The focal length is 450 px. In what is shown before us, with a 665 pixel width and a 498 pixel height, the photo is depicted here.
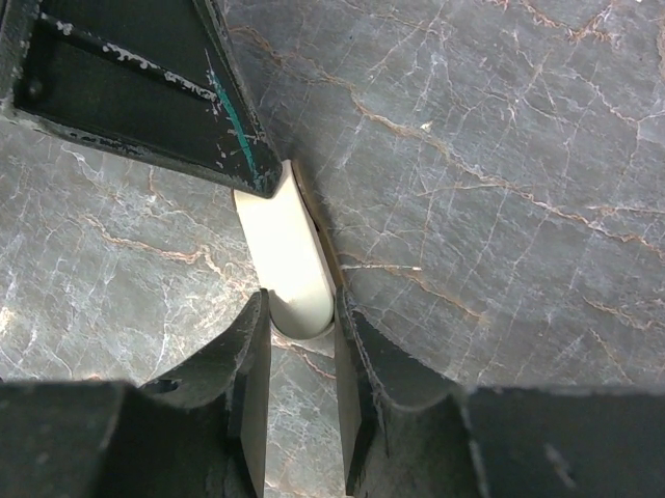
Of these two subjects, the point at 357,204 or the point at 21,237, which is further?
the point at 21,237

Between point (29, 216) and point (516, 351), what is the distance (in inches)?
8.59

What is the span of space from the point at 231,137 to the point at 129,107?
0.102 ft

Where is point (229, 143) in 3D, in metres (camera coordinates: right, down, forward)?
(-0.032, -0.033, 0.138)

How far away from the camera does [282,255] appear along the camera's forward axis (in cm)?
14.6

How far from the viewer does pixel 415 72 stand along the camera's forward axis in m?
0.182

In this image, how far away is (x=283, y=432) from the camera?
175 mm

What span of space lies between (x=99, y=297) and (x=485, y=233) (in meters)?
0.164

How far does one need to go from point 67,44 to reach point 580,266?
0.173m

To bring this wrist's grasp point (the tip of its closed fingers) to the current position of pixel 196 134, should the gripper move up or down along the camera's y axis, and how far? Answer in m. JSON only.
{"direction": "up", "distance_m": 0.051}

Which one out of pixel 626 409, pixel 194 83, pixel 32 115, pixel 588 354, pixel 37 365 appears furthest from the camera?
pixel 37 365

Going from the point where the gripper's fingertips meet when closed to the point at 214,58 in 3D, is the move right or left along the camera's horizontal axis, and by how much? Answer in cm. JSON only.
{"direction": "left", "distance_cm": 2.4}

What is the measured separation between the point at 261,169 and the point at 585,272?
0.396 ft

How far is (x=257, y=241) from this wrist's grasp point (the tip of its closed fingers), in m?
0.026

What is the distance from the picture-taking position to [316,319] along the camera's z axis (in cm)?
14.1

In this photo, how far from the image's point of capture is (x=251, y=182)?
0.148 meters

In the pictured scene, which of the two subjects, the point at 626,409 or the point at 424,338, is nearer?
the point at 626,409

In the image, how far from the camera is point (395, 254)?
0.176m

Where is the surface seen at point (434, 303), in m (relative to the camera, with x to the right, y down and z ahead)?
(0.038, 0.021, 0.172)

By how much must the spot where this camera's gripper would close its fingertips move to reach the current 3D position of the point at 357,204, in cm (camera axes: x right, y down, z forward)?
(1.9, -3.5, 3.1)

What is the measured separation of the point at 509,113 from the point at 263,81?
0.330 feet

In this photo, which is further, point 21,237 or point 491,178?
point 21,237

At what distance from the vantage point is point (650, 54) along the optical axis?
6.66 inches

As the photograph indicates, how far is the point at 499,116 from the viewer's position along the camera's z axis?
0.575 feet

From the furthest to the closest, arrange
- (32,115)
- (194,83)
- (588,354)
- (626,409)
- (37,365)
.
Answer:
(37,365) > (588,354) > (194,83) > (32,115) > (626,409)

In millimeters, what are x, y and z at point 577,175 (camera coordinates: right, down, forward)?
(90, -27, 169)

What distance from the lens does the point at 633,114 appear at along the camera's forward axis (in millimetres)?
168
